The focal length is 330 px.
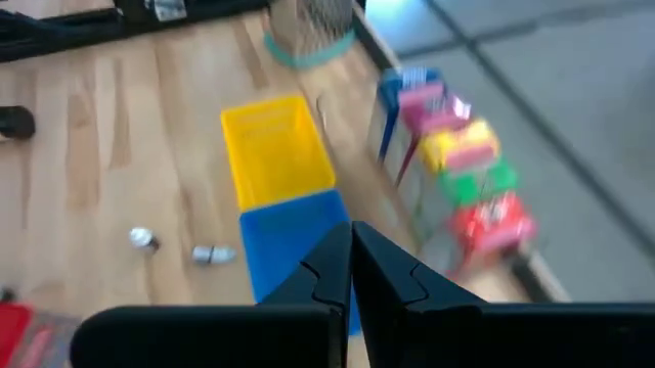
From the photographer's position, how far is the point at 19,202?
0.422 m

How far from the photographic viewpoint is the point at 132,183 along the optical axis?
0.442 meters

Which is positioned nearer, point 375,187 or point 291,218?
point 291,218

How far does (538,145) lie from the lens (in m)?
1.552

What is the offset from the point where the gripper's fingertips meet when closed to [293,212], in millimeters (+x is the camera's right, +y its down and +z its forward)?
(-48, 14, 276)

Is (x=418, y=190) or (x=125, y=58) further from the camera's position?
(x=125, y=58)

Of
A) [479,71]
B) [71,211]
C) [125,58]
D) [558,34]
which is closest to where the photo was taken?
[71,211]

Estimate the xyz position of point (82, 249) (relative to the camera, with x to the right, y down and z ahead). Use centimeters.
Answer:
(-29.1, 7.9, 39.4)

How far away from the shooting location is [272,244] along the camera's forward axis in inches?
15.82

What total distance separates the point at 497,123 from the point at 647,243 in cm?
75.9

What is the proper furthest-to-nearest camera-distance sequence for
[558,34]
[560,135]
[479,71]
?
[558,34], [479,71], [560,135]

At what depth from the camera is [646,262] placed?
128.5cm

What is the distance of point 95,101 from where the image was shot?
0.513m

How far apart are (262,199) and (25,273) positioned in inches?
11.08

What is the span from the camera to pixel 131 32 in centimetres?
58.6

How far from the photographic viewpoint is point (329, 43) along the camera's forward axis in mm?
575

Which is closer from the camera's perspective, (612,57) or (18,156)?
(18,156)

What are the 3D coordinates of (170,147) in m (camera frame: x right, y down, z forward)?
(-0.221, -0.052, 0.473)

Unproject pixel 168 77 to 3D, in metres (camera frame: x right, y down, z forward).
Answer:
(-0.258, -0.176, 0.543)

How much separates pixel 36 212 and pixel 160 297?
0.208 m

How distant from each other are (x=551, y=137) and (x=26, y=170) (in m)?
1.881

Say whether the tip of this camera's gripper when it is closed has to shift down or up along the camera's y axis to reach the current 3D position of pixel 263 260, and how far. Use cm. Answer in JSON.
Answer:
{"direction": "down", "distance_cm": 6.9}

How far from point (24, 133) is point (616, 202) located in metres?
1.931

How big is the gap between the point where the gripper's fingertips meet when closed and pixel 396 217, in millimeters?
329

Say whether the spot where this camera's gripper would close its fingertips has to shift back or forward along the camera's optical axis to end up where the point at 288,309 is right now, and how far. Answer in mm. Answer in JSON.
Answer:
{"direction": "back", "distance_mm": 74}

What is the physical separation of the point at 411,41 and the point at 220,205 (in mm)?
1800

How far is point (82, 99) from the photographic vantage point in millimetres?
514
